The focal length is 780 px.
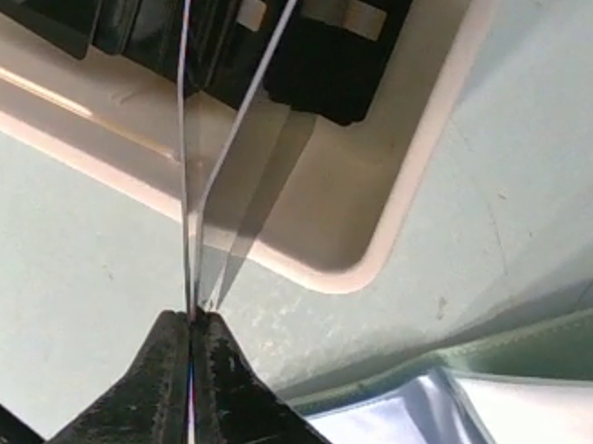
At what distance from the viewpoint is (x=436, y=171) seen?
0.232 metres

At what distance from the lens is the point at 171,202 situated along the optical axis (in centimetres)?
19.5

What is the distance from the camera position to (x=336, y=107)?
0.717 ft

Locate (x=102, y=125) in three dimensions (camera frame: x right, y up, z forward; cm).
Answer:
(-5.4, 2.6, 21.0)

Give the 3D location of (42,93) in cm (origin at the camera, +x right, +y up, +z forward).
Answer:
(-7.2, 3.7, 21.5)

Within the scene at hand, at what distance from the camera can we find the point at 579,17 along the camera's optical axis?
20.3 cm

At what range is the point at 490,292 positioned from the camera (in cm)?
24.1

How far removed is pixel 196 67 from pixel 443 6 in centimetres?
6.7

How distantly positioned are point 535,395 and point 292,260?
0.275 feet

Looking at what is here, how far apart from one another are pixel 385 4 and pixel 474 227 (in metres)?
0.071

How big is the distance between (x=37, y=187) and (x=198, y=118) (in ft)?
0.351

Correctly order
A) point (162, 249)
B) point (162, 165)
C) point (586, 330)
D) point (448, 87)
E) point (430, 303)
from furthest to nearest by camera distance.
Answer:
point (162, 249) > point (430, 303) > point (586, 330) > point (162, 165) > point (448, 87)

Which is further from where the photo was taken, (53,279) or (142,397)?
(53,279)

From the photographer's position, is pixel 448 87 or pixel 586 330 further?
pixel 586 330

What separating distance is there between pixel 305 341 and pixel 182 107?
100mm

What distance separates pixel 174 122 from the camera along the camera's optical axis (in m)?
0.215

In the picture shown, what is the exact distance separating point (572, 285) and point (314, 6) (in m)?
0.107

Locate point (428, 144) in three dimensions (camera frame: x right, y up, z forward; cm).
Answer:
(2.6, 1.6, 16.3)

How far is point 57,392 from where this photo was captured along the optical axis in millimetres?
340

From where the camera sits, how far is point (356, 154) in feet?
0.713

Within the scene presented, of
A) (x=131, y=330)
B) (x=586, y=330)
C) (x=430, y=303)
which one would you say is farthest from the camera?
(x=131, y=330)

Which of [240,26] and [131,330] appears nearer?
[240,26]

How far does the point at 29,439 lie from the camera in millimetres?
363
